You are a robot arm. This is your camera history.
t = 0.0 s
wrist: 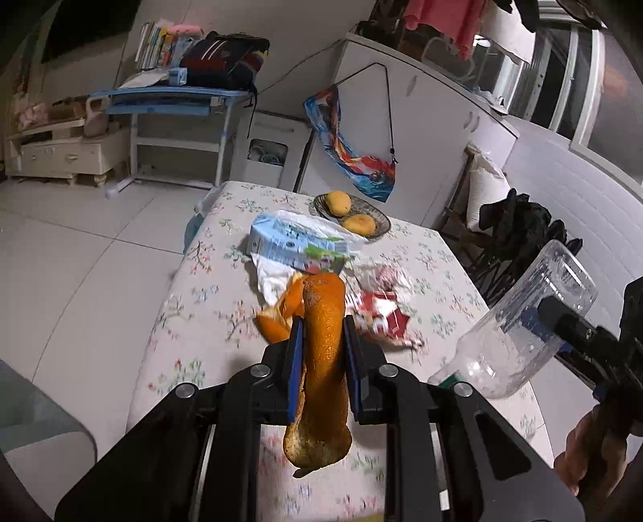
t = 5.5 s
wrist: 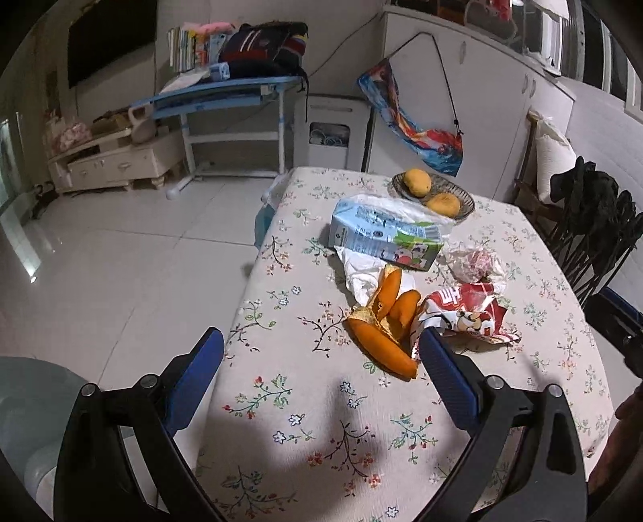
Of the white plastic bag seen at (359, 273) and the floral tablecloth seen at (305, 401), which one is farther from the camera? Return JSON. {"value": "white plastic bag"}
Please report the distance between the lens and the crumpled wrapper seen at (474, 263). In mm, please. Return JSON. {"value_mm": 246}
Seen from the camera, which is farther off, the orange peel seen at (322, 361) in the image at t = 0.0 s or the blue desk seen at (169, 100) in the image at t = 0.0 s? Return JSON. {"value": "blue desk"}
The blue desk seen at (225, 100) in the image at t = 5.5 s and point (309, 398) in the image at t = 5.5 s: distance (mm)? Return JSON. {"value_mm": 1041}
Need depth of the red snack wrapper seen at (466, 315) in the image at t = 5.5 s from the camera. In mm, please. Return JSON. {"value_mm": 156}
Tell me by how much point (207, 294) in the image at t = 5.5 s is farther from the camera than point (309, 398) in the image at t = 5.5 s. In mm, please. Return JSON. {"value_mm": 583}
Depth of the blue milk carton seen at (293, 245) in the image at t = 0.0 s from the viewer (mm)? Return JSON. {"value_mm": 291}
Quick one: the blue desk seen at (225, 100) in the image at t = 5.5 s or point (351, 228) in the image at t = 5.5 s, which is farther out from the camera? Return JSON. {"value": "blue desk seen at (225, 100) in the image at t = 5.5 s"}
